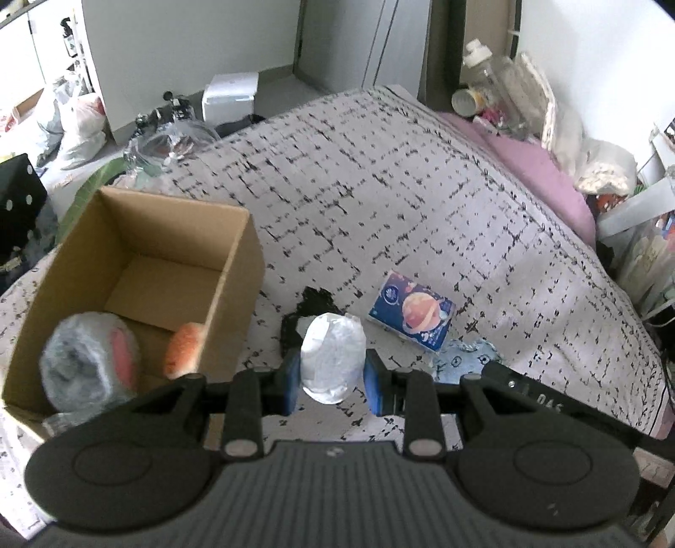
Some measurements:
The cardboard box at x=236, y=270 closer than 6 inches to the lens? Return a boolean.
false

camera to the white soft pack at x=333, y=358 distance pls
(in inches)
5.2 inches

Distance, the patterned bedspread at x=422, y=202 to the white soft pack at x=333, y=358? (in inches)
11.1 inches

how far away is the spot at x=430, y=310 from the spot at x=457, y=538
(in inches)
9.8 inches

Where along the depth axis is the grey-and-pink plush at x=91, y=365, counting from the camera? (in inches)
6.5 inches

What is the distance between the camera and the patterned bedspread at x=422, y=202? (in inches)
14.1 inches

